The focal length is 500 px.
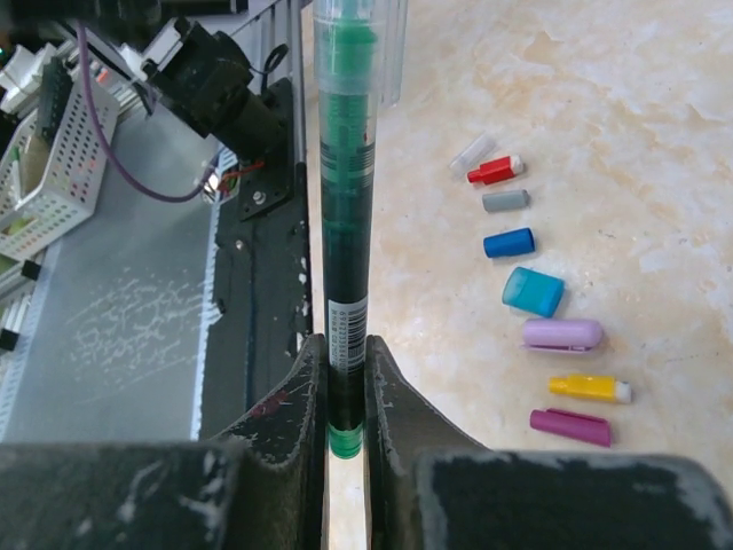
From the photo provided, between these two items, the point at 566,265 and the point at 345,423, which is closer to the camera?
the point at 345,423

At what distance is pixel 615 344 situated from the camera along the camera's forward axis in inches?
11.02

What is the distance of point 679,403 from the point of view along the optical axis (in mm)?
250

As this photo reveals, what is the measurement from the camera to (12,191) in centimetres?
87.3

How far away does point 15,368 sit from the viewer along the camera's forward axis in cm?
67.3

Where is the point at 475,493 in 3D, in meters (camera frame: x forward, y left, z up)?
(0.033, -0.007, -0.015)

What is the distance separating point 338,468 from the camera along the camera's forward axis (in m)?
0.340

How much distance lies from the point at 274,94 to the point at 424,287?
35.6cm

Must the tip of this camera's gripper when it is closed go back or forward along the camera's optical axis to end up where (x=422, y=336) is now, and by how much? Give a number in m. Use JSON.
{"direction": "forward", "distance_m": 0.203}

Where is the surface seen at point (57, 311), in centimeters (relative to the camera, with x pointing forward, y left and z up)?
(67.6, 42.6, -5.0)

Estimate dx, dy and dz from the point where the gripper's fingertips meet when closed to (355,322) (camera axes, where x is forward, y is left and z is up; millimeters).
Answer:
(-40, -2, 11)

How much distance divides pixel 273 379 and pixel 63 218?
1.762 ft

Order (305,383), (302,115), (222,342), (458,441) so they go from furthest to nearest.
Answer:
1. (302,115)
2. (222,342)
3. (305,383)
4. (458,441)

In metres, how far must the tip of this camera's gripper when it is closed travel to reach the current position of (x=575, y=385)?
0.174

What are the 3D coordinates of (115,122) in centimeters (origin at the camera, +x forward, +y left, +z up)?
(86.5, 44.3, 26.9)

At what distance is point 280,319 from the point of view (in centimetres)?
43.4

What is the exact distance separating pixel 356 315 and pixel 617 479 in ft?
0.252

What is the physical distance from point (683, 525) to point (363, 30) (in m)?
0.073

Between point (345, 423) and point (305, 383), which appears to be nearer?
point (305, 383)

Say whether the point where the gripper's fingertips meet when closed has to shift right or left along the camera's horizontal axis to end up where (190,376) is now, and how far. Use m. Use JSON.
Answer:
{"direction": "left", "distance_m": 0.160}

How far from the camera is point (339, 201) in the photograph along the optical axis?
0.304ft

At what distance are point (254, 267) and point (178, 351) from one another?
0.113m

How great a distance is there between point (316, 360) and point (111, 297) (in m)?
0.577

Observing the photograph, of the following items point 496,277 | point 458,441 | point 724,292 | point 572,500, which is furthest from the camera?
point 496,277

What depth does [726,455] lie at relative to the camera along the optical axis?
232 millimetres

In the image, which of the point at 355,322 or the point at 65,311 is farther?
the point at 65,311

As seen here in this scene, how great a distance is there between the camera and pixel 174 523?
3.1cm
